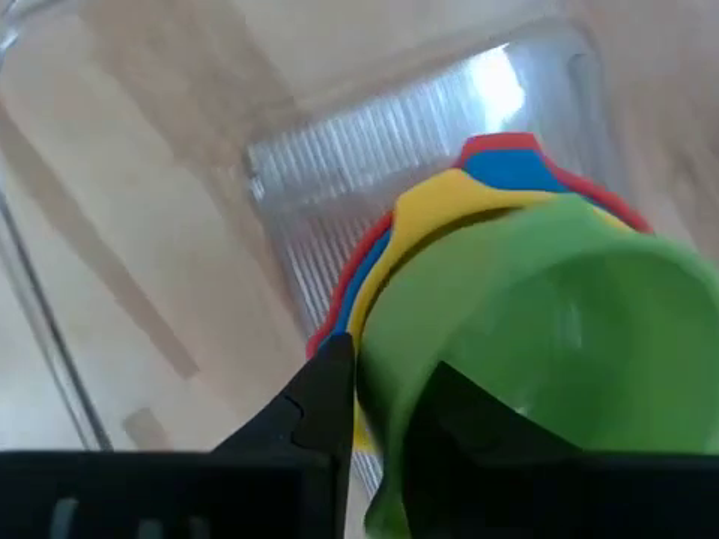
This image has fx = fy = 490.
lens-to-surface at (187, 237) distance:
6.9 in
the surface at (581, 50) depth estimate:
6.3 in
distance between the surface at (187, 237) and the surface at (69, 246):
1.9 in
the surface at (170, 298) depth:
7.1 in
the surface at (159, 169) camera depth:
6.8 in
